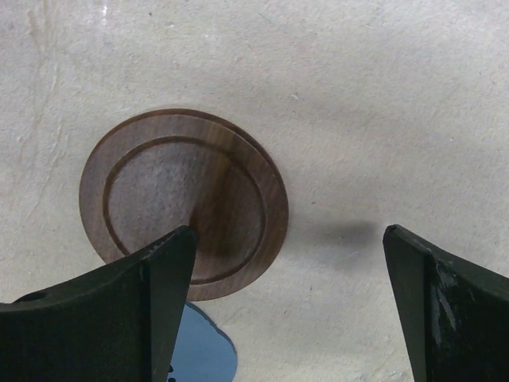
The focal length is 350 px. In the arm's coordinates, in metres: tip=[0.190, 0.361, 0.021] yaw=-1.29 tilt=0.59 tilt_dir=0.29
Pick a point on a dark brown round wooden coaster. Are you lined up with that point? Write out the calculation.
Dark brown round wooden coaster: at (178, 170)
Going straight down, the gripper lands at: (290, 226)
Offset right in the image ≈ -0.046 m
Offset up in the image ≈ 0.027 m
Image right, in the arm's axes = (cos(yaw), sin(yaw)) = (cos(-1.29), sin(-1.29)) = (0.277, -0.961)
Image up, in the arm's axes = (-sin(yaw), cos(yaw)) = (0.961, 0.277)
Move = offset right · image right + offset up · image up = -0.046 · (0.277, -0.961) + 0.027 · (0.961, 0.277) = (0.013, 0.052) m
Goal = tip + move = (0.190, 0.361) + (0.013, 0.052) = (0.203, 0.413) m
Length of the move = √(0.013² + 0.052²) = 0.054 m
Lined up (within 0.02 m)? 0.054 ≥ 0.02, so no
